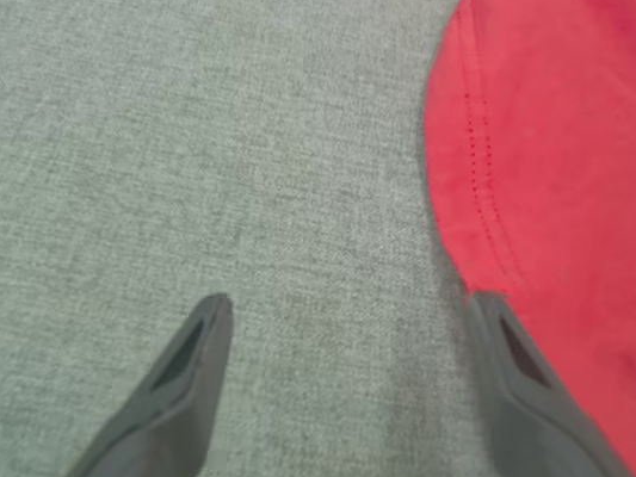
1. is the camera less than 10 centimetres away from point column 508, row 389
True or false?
True.
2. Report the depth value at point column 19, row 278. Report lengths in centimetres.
Around 12.4 centimetres.
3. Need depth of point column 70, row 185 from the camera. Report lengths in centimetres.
Close to 14.0 centimetres.
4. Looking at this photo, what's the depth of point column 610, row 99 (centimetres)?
Maybe 19.5 centimetres.
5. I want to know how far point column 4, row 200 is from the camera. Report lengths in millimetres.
134 millimetres from the camera.
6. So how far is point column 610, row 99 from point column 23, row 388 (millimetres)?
Approximately 193 millimetres.
